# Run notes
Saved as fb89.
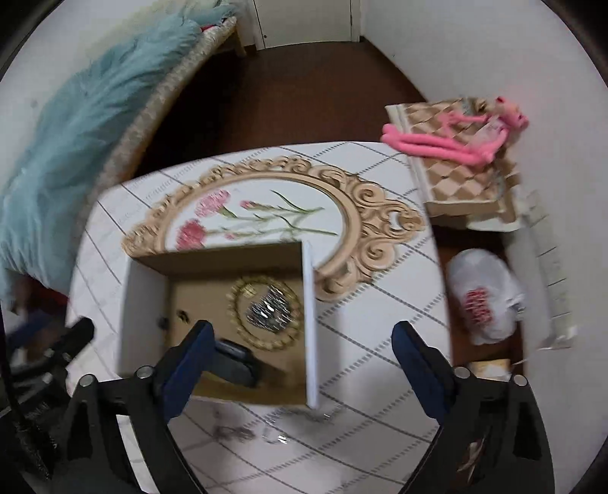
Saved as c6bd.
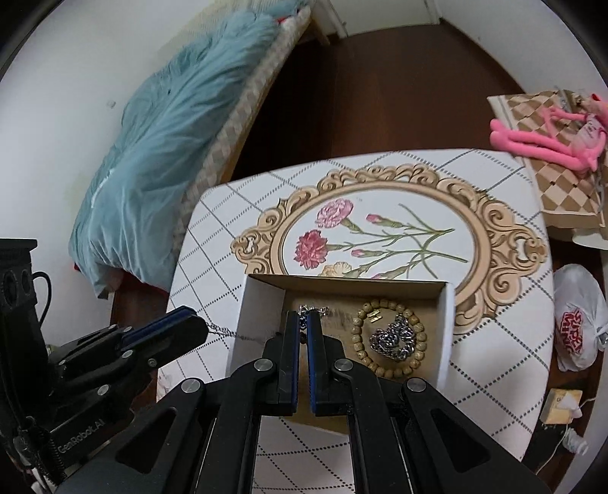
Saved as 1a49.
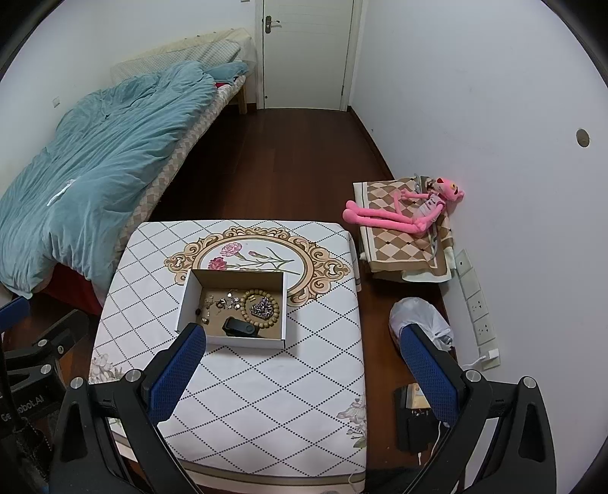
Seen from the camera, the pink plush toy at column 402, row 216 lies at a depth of 0.884m.
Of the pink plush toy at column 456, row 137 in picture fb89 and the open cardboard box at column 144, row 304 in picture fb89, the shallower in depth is the open cardboard box.
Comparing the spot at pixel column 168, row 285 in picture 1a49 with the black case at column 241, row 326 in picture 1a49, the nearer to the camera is the black case at column 241, row 326 in picture 1a49.
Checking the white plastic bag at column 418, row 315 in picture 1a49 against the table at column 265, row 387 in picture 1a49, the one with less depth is the table.
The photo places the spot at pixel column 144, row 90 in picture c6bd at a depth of 1.177m.
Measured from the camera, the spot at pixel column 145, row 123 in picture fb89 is 0.473m away.
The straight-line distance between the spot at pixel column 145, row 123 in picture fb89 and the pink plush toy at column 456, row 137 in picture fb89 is 0.954m.
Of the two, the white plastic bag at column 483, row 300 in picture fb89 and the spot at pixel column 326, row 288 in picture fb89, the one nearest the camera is the spot at pixel column 326, row 288 in picture fb89.
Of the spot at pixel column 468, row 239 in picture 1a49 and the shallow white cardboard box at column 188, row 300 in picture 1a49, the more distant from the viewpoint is the spot at pixel column 468, row 239 in picture 1a49.
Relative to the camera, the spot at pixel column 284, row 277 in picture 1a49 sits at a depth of 0.393m.
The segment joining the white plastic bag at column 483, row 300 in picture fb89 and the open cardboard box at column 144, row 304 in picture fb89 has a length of 0.659m.
